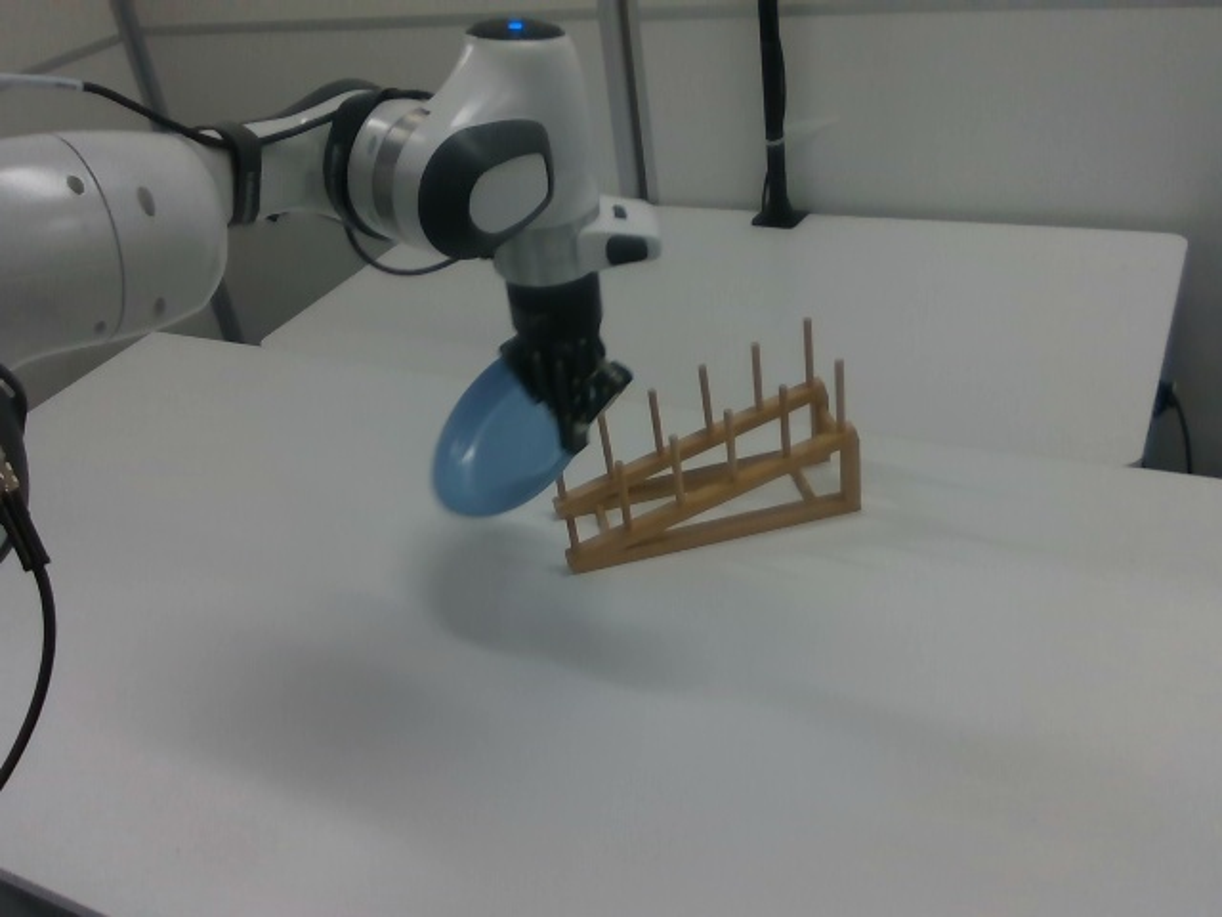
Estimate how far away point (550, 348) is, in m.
0.945
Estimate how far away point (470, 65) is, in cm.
77.1
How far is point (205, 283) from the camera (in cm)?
62.5
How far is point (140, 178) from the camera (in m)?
0.586
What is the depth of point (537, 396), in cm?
99.0
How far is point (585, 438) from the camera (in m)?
0.996
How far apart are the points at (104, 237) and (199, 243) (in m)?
0.051
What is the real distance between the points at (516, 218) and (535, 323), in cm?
13.1
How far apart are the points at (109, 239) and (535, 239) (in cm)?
33.8
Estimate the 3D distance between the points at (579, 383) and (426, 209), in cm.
24.3
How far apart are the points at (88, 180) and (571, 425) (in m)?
0.484
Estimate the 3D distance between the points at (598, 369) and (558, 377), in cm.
3.8
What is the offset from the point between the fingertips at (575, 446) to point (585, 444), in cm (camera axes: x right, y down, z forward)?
0.9, -0.1, -1.6
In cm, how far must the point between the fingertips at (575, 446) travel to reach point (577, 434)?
2.4
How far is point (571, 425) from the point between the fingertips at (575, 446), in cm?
3.4
